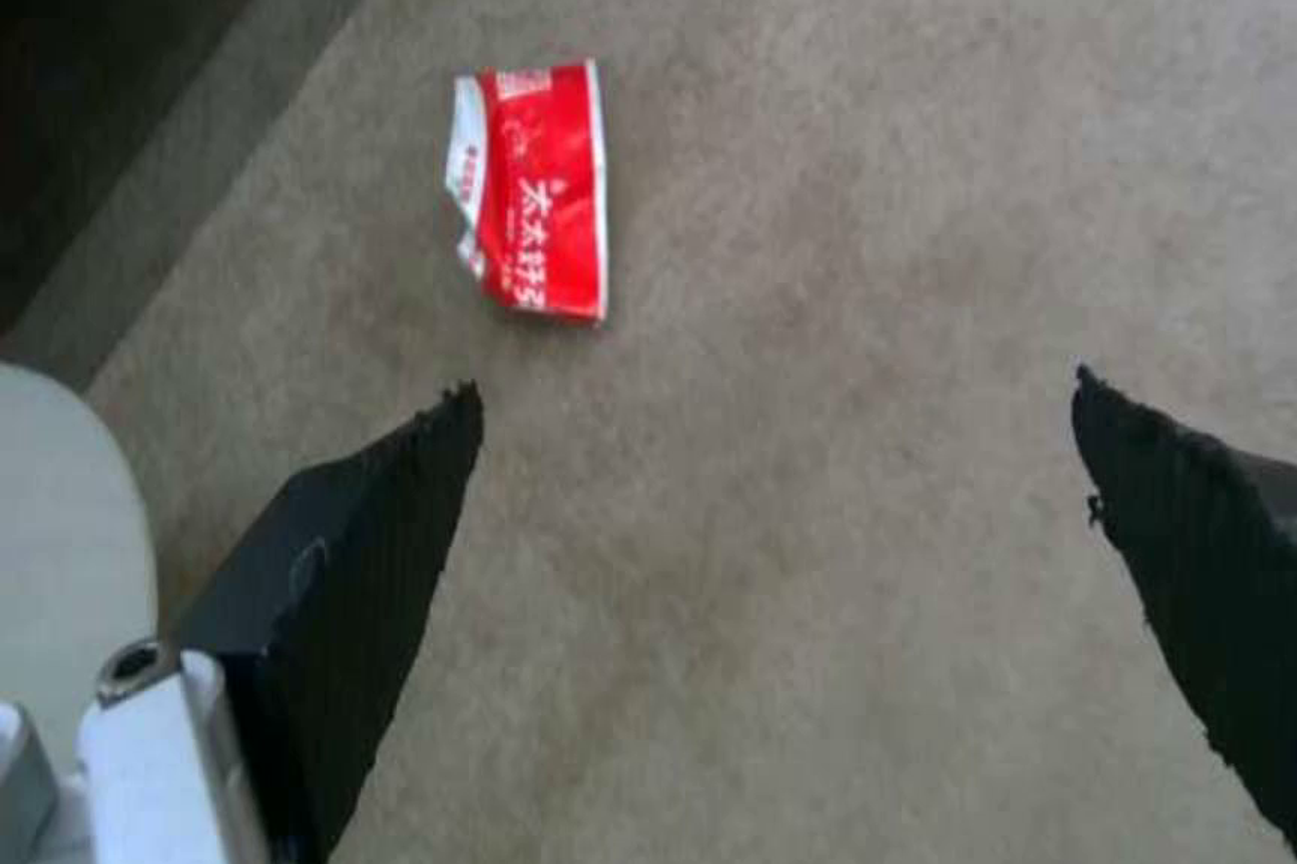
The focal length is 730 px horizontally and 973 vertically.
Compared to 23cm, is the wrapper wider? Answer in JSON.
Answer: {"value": false}
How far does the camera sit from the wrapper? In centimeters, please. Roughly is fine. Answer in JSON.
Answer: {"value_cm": 49}
